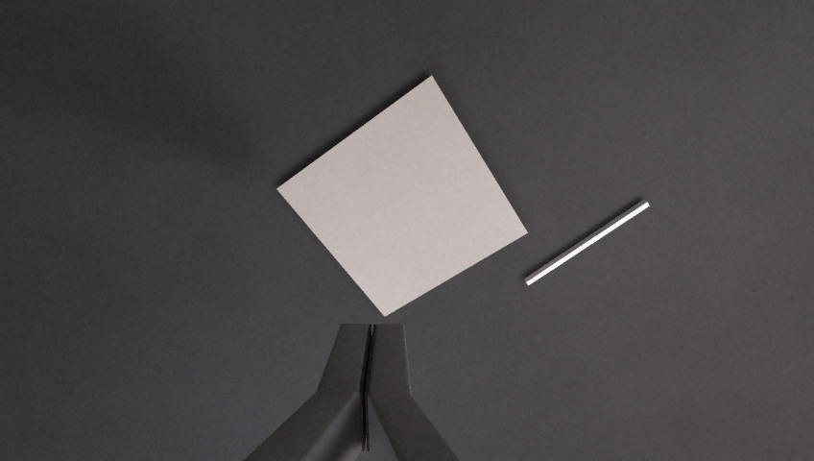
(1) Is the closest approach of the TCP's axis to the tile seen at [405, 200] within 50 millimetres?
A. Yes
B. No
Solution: A
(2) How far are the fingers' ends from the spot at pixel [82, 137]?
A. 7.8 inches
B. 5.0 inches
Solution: A
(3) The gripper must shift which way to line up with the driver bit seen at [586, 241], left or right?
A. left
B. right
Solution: B
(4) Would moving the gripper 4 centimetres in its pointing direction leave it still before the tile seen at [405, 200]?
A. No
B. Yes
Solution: B
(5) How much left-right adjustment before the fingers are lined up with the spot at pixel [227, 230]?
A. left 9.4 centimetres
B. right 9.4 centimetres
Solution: A
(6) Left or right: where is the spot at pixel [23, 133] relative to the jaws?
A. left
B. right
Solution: A
